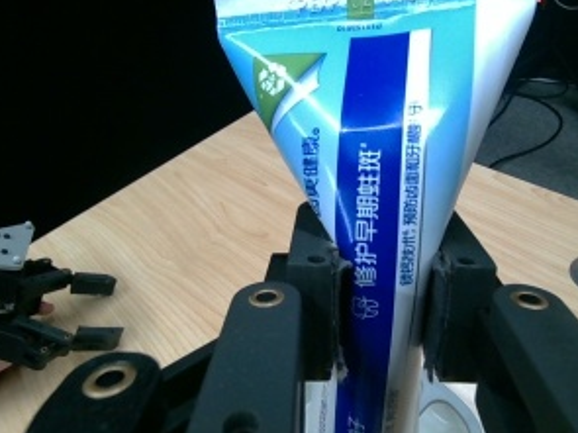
lens-to-point at x=241, y=240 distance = 48.9 cm
the point at x=541, y=169-the point at x=100, y=418 closer to camera = the point at x=100, y=418
nearer item, the point at x=171, y=236 vs the point at x=533, y=296 = the point at x=533, y=296
distance between the point at x=533, y=296 and the point at x=541, y=169 = 154.8 cm
measured distance the point at x=100, y=418 to the point at x=241, y=240 = 43.6 cm
the point at x=147, y=216 depth estimate = 56.2 cm
distance from camera to the point at x=435, y=114 = 7.3 cm
